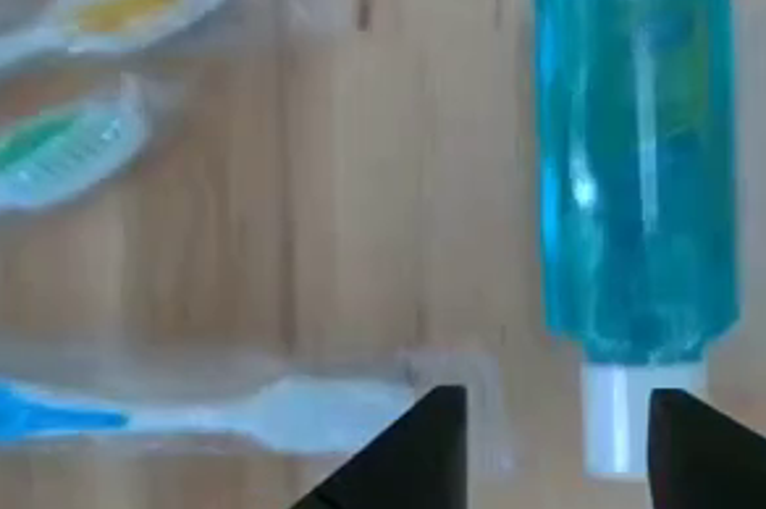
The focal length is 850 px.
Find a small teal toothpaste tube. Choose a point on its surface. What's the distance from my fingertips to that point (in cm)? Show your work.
Where the fingertips would meet: pixel (561, 420), depth ~ 10.9 cm
Small teal toothpaste tube: pixel (636, 156), depth ~ 14.4 cm
Ahead = object depth - fingertip depth = 14.4 - 10.9 = 3.5 cm
Right of the fingertips ~ 1.6 cm
Down from the fingertips ~ -3.9 cm
Straight-line distance = sqrt(ahead**2 + right**2 + down**2) = sqrt(3.5**2 + 1.6**2 + (-3.9)**2) = 5.5 cm
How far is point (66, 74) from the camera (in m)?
0.162
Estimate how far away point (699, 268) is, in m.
0.146
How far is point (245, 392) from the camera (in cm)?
16.8
